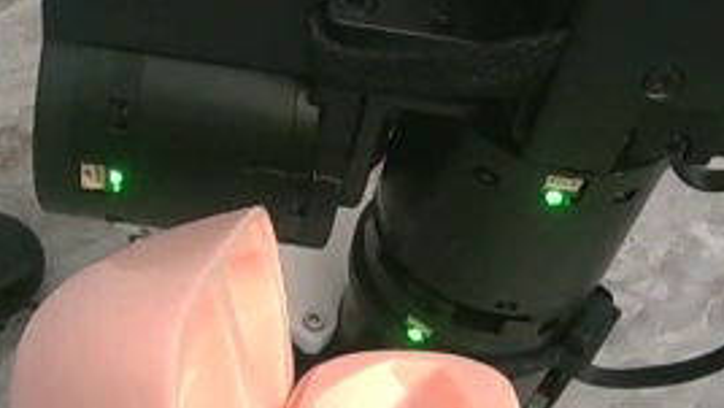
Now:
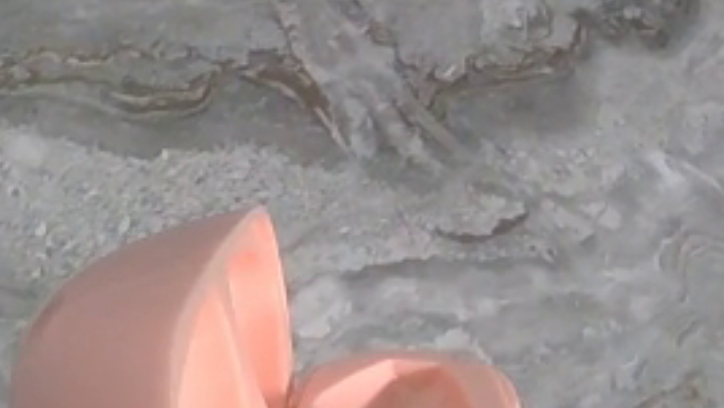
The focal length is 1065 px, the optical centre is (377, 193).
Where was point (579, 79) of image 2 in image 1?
hidden
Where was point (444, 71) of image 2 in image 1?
hidden
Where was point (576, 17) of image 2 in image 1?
hidden
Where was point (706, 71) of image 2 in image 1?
out of view
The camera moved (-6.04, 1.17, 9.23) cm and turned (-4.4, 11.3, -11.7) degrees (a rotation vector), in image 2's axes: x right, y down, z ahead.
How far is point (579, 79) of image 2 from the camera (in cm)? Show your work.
In image 1: hidden, so can't triangulate
Depth by eye ~ 42.2 cm
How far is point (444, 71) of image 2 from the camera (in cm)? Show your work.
In image 1: hidden, so can't triangulate
Depth by eye ~ 39.1 cm
